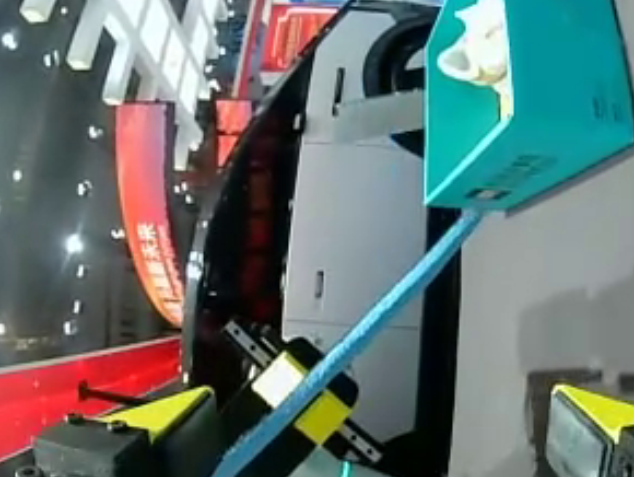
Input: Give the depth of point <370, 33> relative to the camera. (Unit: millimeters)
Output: Depth: 2846 mm.
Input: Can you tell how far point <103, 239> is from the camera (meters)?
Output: The depth is 6.520 m.
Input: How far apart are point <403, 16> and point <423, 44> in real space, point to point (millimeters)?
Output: Just about 276 mm.
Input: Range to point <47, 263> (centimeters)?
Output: It's 547.8 cm away.
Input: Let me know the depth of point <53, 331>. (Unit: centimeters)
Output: Depth: 560.4 cm.
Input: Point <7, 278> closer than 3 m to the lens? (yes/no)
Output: No.
